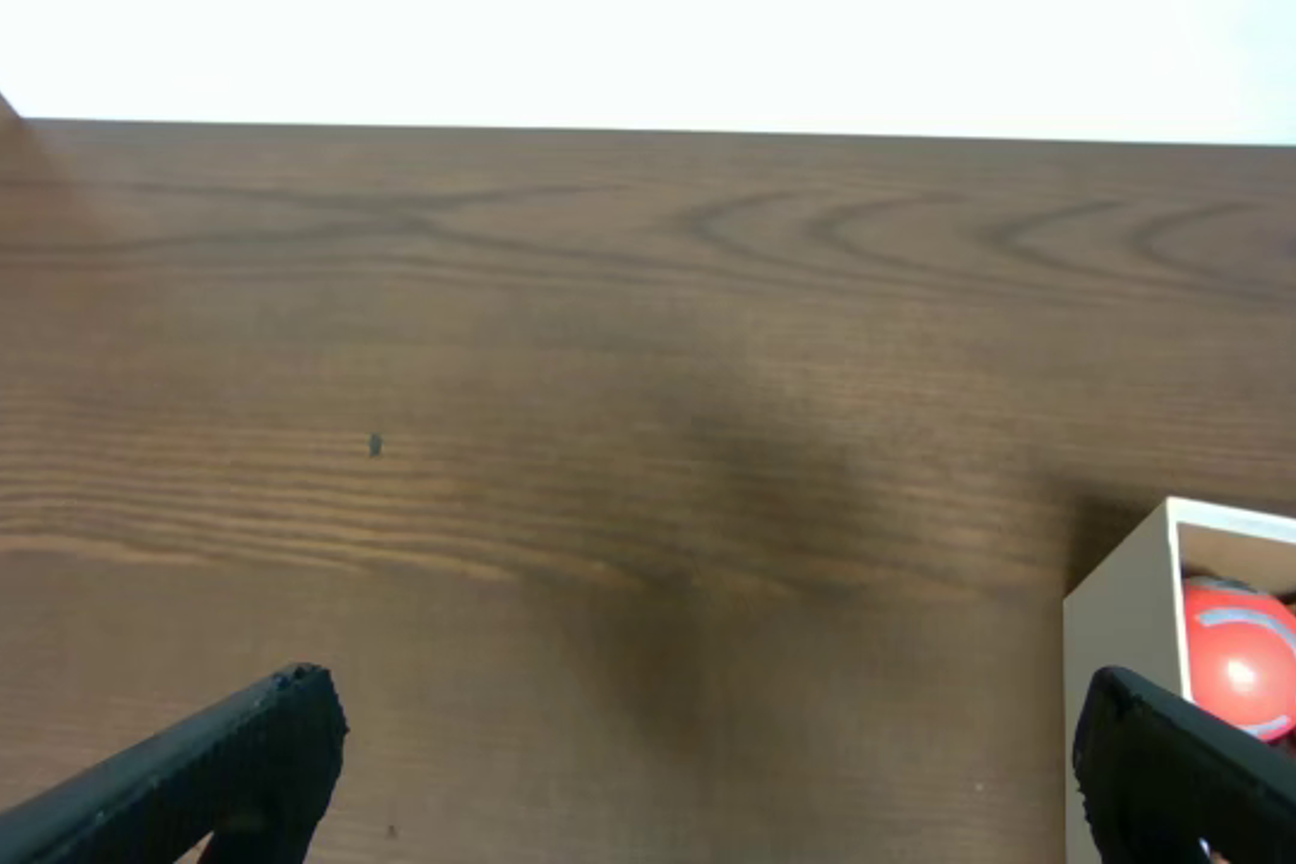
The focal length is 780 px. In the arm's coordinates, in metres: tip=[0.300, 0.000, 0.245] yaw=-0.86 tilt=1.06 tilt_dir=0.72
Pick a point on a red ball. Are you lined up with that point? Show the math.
Red ball: at (1254, 663)
Spot straight below the gripper: below the picture
Gap right in the picture ≈ 0.188 m
Gap up in the picture ≈ 0.059 m
Picture right, in the arm's axes = (cos(yaw), sin(yaw)) = (cos(-0.86), sin(-0.86)) = (0.652, -0.758)
Picture up, in the arm's axes = (-sin(yaw), cos(yaw)) = (0.758, 0.652)
Move = gap right * picture right + gap up * picture up = 0.188 * (0.652, -0.758) + 0.059 * (0.758, 0.652) = (0.167, -0.104) m
Goal = tip + move = (0.300, 0.000) + (0.167, -0.104) = (0.467, -0.104) m
Length of the move = sqrt(0.167^2 + (-0.104)^2) = 0.197 m
Lined up (within 0.02 m)? 0.197 >= 0.02, so no
